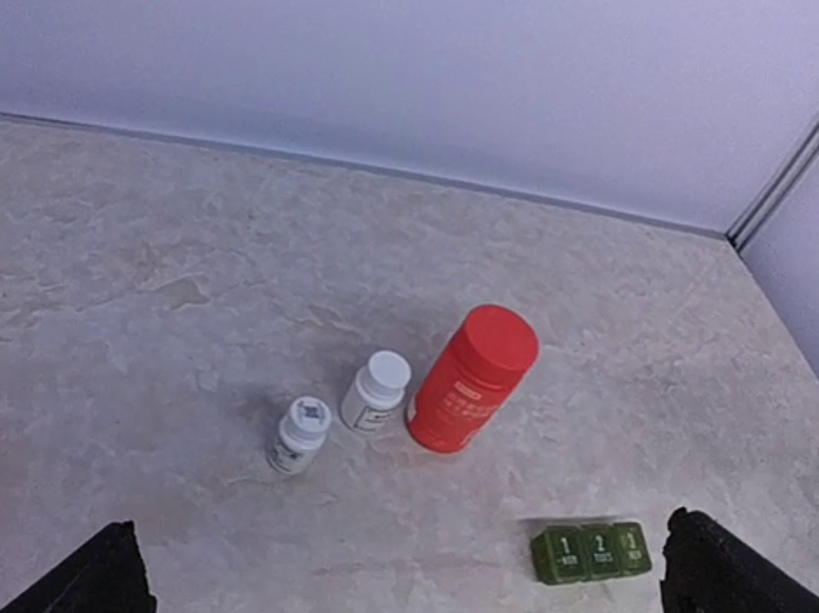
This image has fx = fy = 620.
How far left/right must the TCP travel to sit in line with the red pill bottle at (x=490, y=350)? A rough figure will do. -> Right by 6 cm
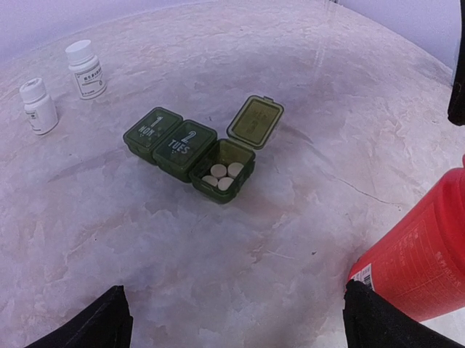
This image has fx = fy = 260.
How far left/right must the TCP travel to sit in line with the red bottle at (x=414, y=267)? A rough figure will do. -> Right by 7 cm
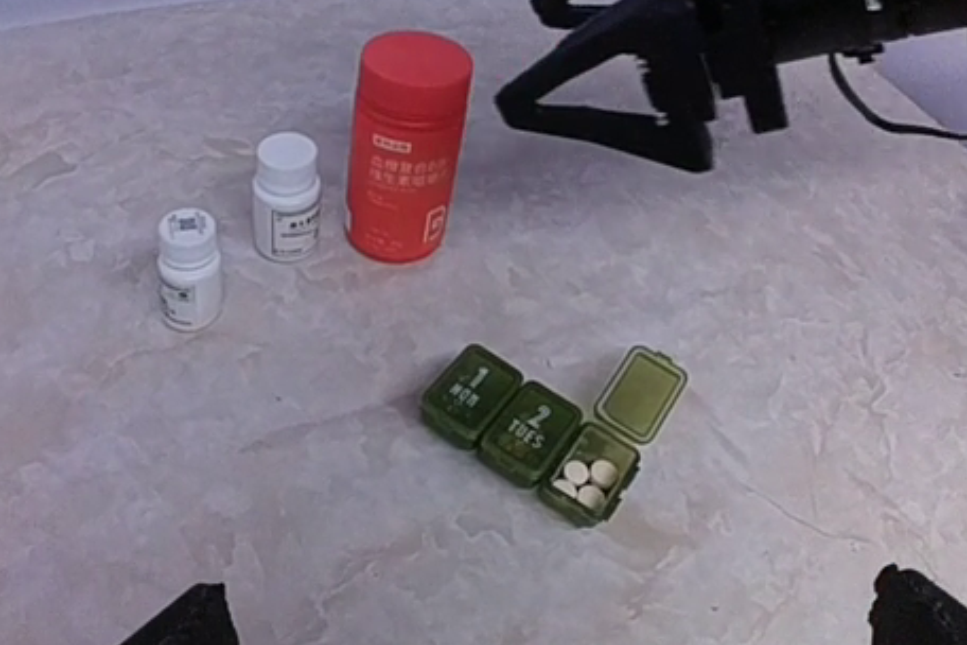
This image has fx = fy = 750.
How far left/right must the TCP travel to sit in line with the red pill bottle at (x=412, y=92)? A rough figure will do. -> Left by 6 cm
